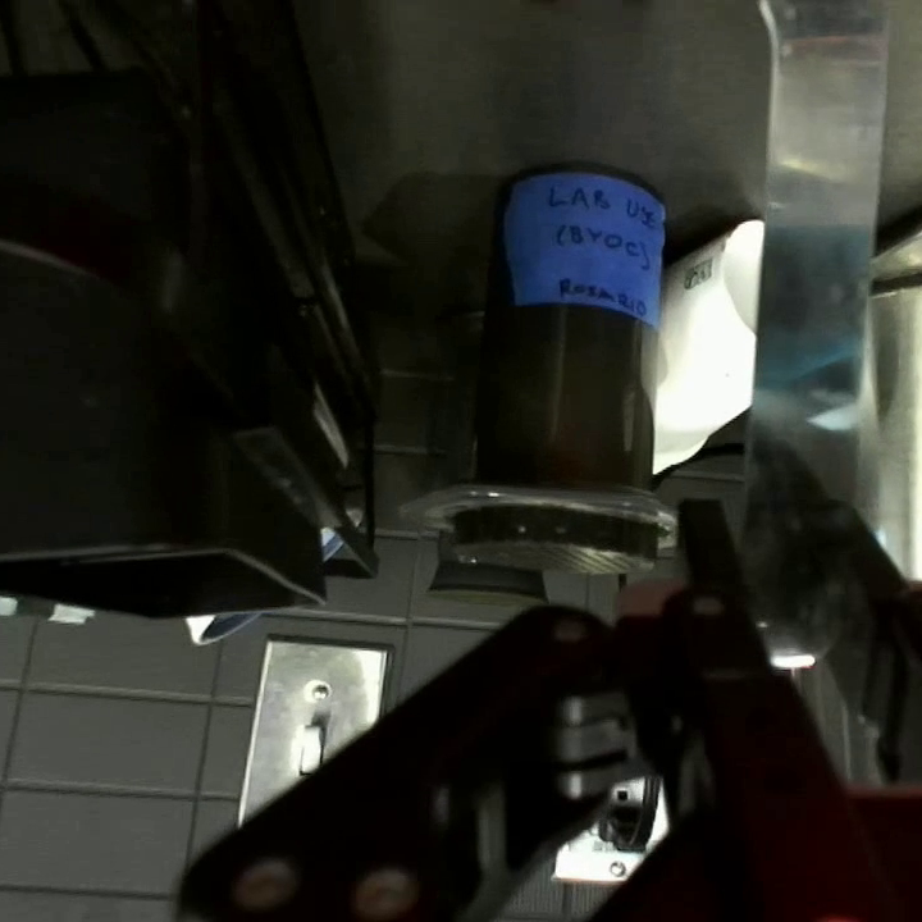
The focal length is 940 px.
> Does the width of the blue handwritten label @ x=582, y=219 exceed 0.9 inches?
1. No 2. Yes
2
